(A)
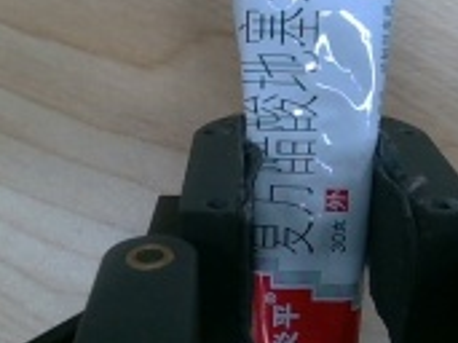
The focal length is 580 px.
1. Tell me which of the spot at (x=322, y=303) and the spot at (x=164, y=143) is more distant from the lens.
The spot at (x=164, y=143).
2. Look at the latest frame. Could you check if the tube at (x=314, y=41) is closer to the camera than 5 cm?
No.
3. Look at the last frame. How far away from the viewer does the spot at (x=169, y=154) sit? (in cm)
Roughly 11.8 cm.
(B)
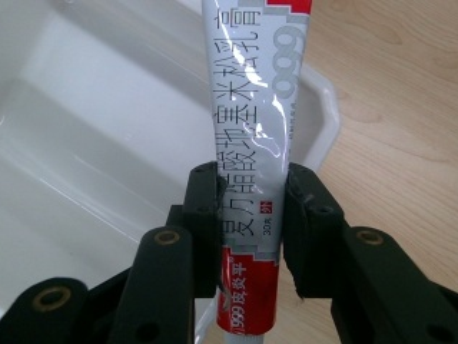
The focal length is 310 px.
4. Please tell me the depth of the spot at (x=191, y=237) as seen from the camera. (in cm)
Roughly 7.1 cm.
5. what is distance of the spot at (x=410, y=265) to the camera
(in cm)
Roughly 6.3 cm.
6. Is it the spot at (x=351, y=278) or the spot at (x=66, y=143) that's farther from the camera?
The spot at (x=66, y=143).
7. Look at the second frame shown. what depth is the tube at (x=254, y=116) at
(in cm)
Roughly 8.6 cm.
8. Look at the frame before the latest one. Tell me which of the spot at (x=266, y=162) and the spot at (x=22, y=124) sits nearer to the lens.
The spot at (x=266, y=162).
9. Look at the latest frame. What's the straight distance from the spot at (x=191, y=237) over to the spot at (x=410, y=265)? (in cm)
Roughly 4.6 cm.
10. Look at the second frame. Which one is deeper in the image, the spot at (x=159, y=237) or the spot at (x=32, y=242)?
The spot at (x=32, y=242).
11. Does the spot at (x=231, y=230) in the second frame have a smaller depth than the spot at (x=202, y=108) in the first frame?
Yes.
